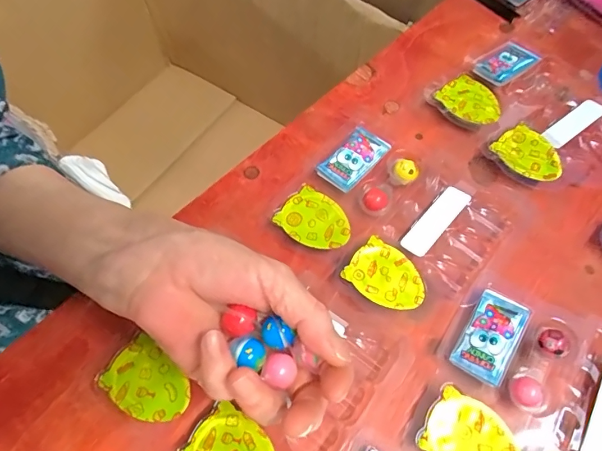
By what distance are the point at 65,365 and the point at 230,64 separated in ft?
1.978

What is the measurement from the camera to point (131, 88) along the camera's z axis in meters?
0.929

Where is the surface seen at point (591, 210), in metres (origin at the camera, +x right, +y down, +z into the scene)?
(0.222, -0.012, 0.313)

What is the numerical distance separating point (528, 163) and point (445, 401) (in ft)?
0.630

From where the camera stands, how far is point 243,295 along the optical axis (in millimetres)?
208

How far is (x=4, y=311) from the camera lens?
336 millimetres

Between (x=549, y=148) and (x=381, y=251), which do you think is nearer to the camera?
(x=381, y=251)

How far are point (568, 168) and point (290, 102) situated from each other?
504mm

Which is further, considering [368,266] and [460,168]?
[460,168]

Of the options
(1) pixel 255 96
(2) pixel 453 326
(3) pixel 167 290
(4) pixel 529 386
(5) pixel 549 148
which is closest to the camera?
(3) pixel 167 290

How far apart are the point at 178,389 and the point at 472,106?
0.299 meters

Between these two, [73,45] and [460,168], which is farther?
[73,45]

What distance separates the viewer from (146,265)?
213mm

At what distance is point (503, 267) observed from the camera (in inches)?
11.85

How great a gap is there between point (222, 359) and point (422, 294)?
0.138 metres

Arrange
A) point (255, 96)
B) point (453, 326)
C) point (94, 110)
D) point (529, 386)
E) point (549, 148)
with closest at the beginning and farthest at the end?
point (529, 386)
point (453, 326)
point (549, 148)
point (255, 96)
point (94, 110)

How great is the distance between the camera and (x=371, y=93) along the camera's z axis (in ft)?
1.226

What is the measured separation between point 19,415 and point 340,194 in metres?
0.242

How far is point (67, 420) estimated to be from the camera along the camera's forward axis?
0.862ft

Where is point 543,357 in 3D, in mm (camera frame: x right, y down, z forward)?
(151, 82, 256)

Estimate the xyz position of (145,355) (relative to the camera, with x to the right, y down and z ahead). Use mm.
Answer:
(-91, 77, 260)

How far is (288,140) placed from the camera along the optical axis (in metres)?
0.353

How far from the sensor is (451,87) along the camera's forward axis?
0.355 m
